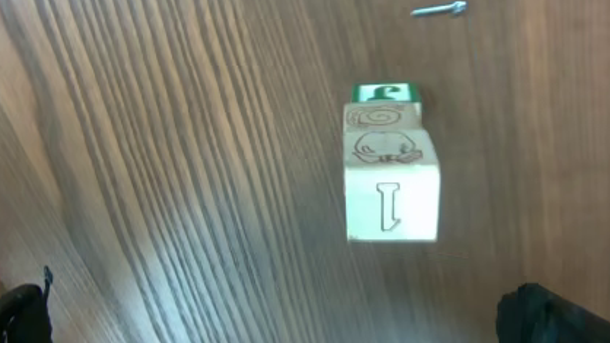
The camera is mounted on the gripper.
viewer distance to the point at (98, 86) ... 0.246 m
dist the point at (56, 189) to the point at (79, 297) ... 0.085 m
camera range to the point at (56, 189) ... 0.280 m
lens-to-point at (289, 120) distance ... 0.245 m
the point at (399, 276) rearward offset from the point at (101, 16) ... 0.057 m
distant one of the point at (412, 190), the point at (79, 297) ... the point at (79, 297)
d(the point at (289, 120), the point at (412, 190)) ... 0.105 m
